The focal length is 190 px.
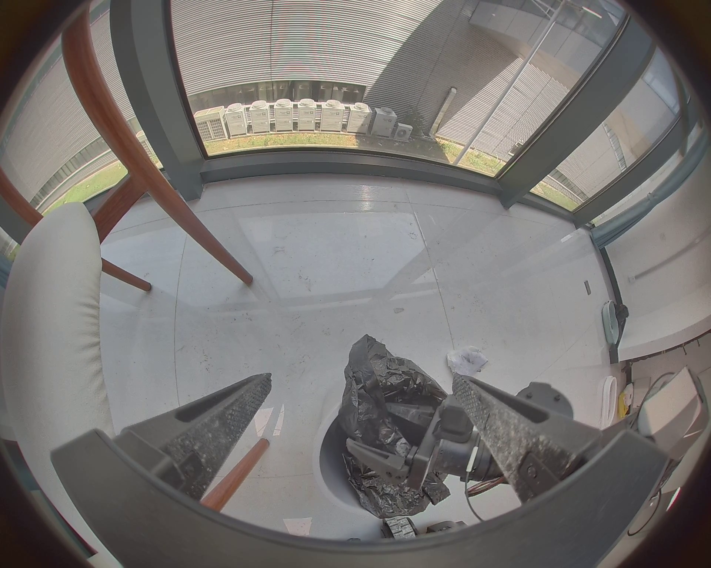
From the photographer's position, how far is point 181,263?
447mm

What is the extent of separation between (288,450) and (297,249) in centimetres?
53.3

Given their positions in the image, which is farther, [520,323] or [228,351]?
[520,323]

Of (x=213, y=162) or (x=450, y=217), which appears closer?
(x=213, y=162)

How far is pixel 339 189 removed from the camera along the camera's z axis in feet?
2.057

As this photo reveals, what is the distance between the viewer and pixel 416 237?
2.074 ft

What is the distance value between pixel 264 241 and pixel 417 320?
49.8 cm

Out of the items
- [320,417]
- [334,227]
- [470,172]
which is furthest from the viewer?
[470,172]

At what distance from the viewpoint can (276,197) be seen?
570mm

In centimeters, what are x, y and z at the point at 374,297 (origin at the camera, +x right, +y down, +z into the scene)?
(5.5, 3.7, 53.5)

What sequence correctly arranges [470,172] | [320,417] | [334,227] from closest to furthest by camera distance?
1. [320,417]
2. [334,227]
3. [470,172]

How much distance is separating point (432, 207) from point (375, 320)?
1.667ft

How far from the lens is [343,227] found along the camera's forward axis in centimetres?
58.4

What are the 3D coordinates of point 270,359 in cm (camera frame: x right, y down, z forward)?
(-20.6, 18.3, 43.2)

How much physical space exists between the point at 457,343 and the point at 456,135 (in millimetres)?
802

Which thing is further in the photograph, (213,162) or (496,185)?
(496,185)

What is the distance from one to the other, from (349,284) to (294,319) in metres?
0.174

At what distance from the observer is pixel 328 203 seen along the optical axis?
600 millimetres

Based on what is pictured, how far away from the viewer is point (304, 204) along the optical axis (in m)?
0.581

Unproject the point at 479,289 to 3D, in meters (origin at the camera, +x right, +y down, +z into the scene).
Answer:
(0.453, 0.017, 0.631)

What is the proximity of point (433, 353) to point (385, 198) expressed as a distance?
21.36 inches

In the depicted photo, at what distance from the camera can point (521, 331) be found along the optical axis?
0.627 meters

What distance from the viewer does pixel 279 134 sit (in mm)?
529
